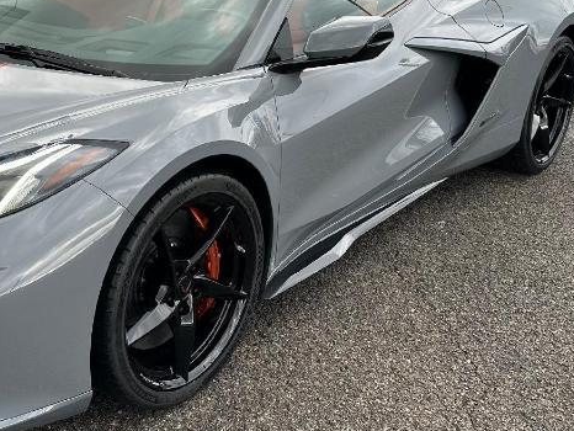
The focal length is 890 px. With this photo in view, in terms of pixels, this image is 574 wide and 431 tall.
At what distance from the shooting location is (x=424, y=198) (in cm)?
430

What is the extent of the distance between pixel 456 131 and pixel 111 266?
6.54 feet

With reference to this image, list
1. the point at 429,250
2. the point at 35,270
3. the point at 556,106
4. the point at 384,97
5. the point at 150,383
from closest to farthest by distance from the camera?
the point at 35,270
the point at 150,383
the point at 384,97
the point at 429,250
the point at 556,106

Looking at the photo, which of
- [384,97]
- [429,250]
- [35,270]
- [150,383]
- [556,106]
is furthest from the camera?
[556,106]

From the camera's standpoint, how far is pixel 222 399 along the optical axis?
263 centimetres

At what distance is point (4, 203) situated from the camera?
1991 mm

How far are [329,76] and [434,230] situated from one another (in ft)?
4.14

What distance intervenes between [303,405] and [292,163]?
714mm

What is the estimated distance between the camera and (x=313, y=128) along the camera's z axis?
111 inches

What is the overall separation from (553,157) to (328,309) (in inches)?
83.7

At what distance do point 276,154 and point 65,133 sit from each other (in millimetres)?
707

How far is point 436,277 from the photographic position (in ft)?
11.6

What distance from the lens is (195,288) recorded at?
8.14 ft

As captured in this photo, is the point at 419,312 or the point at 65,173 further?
the point at 419,312

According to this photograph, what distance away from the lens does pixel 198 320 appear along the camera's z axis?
8.68 feet

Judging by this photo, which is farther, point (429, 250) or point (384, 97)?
point (429, 250)

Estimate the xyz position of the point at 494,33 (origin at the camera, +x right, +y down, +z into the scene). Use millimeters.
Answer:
(878, -779, 3889)

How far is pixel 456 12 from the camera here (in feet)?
12.4

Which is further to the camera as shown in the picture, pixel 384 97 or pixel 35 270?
pixel 384 97

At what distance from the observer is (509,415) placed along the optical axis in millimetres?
2701

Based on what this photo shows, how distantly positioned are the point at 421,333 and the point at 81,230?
57.8 inches

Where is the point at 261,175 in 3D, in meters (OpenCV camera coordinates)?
(-0.07, -0.12, 2.59)

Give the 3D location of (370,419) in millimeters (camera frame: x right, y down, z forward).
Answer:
(227, 570, 2605)
